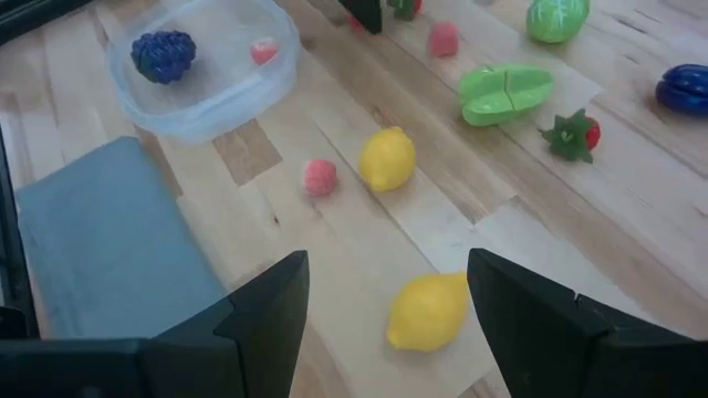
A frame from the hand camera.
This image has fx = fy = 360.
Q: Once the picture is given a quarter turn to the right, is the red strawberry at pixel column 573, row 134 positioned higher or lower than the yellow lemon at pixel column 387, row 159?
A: Lower
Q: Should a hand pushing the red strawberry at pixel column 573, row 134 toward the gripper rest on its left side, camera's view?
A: No
